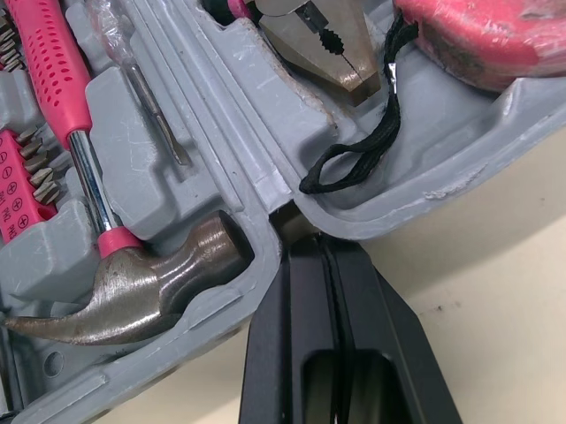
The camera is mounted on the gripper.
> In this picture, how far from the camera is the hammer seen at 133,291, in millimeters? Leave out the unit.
96
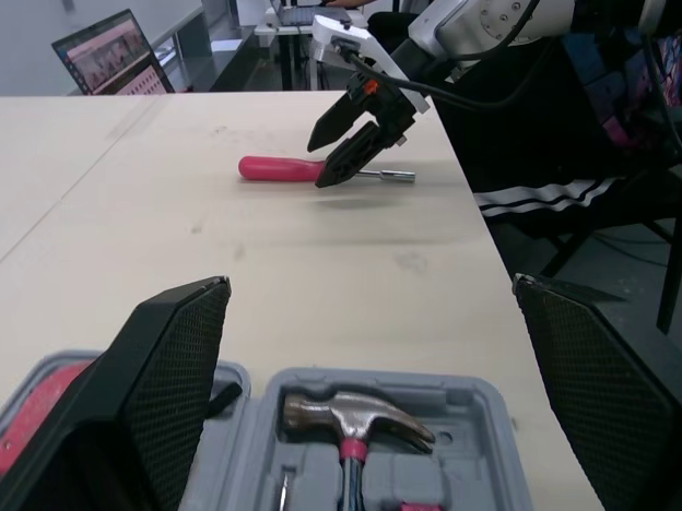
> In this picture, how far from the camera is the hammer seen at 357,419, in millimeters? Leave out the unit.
211
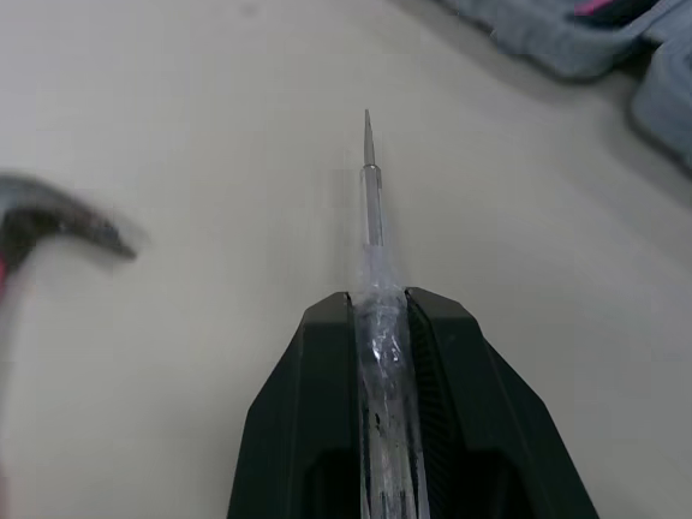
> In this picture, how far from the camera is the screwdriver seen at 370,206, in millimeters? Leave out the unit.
124
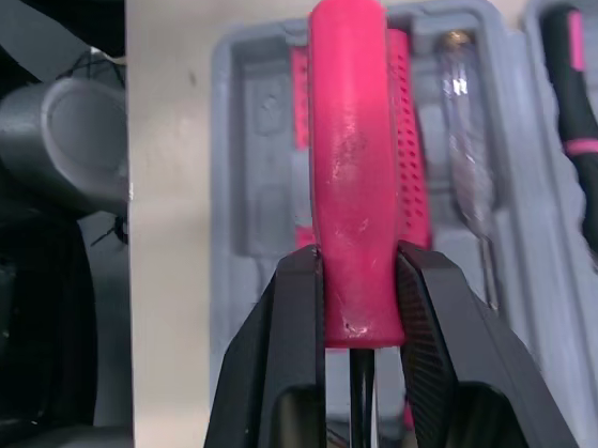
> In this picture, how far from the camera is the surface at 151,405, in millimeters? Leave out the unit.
172
